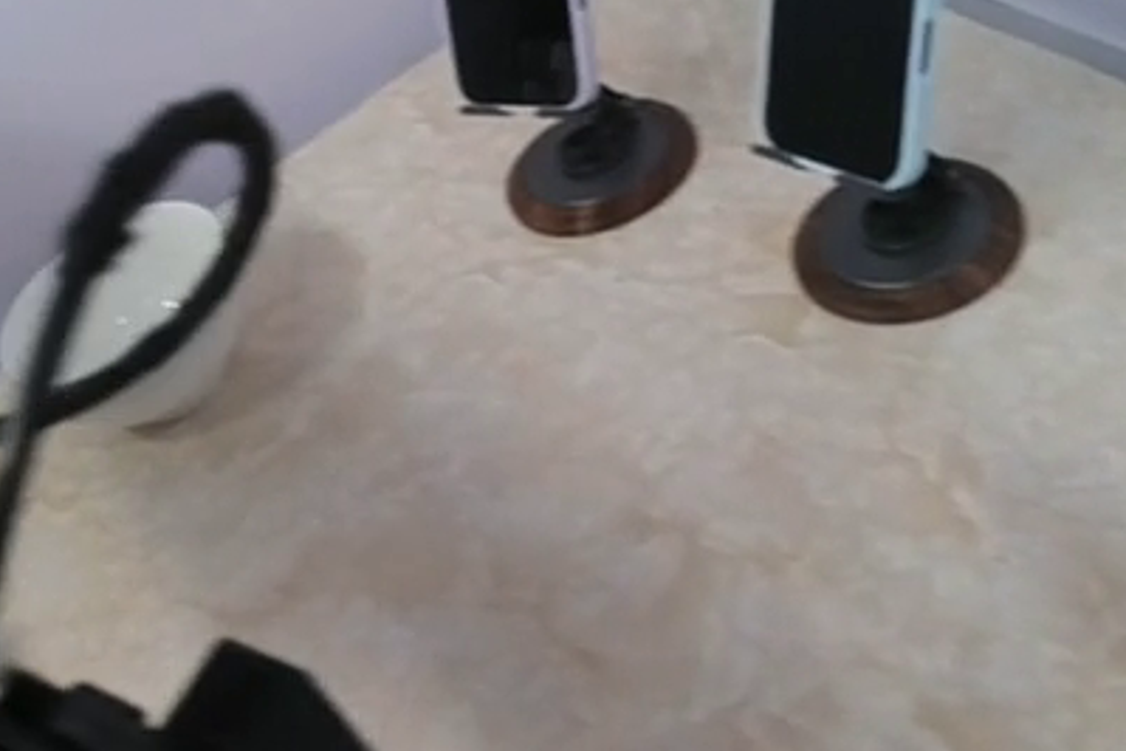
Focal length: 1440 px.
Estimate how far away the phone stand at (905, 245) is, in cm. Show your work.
Physical size ≈ 9.3 cm
Edges: (797, 273), (1021, 216)
Size in the image = sqrt((1021 - 797)^2 + (273 - 216)^2) = 231 px
Distance from the camera = focal length * physical size / size in the image = 1440 * 9.3 / 231 = 58.0 cm
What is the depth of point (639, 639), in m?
0.495
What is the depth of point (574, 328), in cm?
61.1
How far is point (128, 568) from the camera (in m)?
0.620
